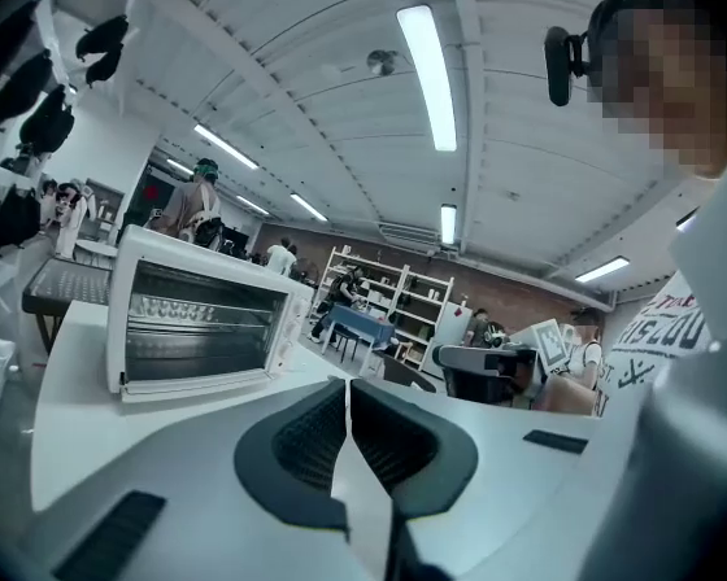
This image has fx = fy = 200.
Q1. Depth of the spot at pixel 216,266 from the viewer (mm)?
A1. 275

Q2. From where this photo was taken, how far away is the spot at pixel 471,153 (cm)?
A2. 155

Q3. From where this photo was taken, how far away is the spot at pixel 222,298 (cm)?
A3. 33

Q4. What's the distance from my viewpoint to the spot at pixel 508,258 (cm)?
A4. 374

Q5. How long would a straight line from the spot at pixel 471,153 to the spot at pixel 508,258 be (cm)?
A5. 307

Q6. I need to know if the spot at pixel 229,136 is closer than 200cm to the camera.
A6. no

